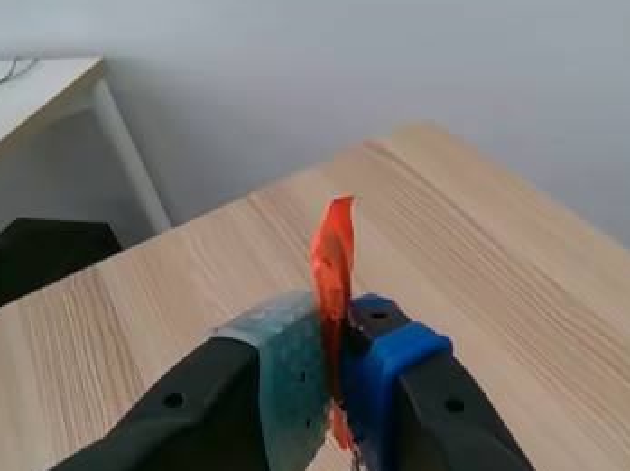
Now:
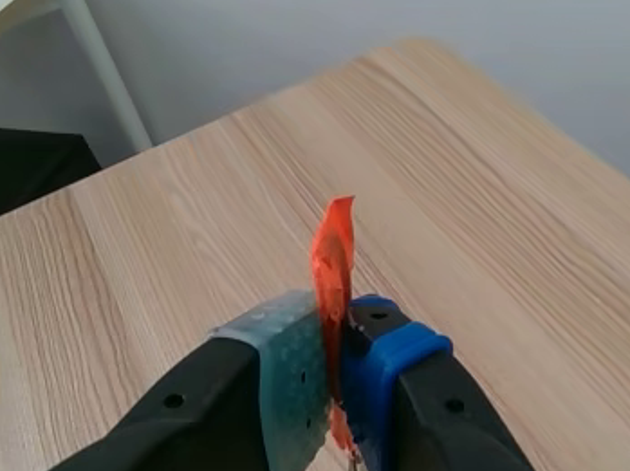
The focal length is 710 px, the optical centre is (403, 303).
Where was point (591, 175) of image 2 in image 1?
[584, 242]
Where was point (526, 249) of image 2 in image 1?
[524, 311]
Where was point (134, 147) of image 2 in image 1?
[157, 231]
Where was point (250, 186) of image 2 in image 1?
[264, 260]
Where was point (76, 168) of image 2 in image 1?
[102, 251]
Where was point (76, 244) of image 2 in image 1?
[102, 317]
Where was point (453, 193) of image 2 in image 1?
[455, 262]
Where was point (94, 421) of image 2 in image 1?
out of view
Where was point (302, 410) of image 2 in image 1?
on the gripper
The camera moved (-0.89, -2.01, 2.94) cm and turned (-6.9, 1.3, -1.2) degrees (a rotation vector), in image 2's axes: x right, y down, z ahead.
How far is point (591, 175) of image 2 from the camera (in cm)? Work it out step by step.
Match in image 1: (584, 242)
Lens distortion: small
With the camera's turn undone = (584, 242) rotated by (6.9, -1.3, 1.2) degrees = (572, 159)
Disparity in x = 572 − 591 = -19 px
Pixels from centre = 572 − 403 = 169 px
Depth = (focal length × move right − pixels from centre × move ahead) ÷ disparity = (710 × (-0.89) − 169 × 2.94) ÷ (-19) = (-631.9 − 496.86) ÷ (-19) = -1128.76 ÷ (-19) = 59.4 cm
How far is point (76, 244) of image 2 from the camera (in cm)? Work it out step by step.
Match in image 1: (102, 317)
Lens distortion: small
With the camera's turn undone = (102, 317) rotated by (6.9, -1.3, 1.2) degrees = (82, 224)
Disparity in y = 224 − 244 = -20 px
Pixels from centre = 224 − 303 = -79 px
Depth = (focal length × move down − pixels from centre × move ahead) ÷ disparity = (710 × (-2.01) − (-79) × 2.94) ÷ (-20) = (-1427.1 − (-232.26)) ÷ (-20) = -1194.84 ÷ (-20) = 59.7 cm
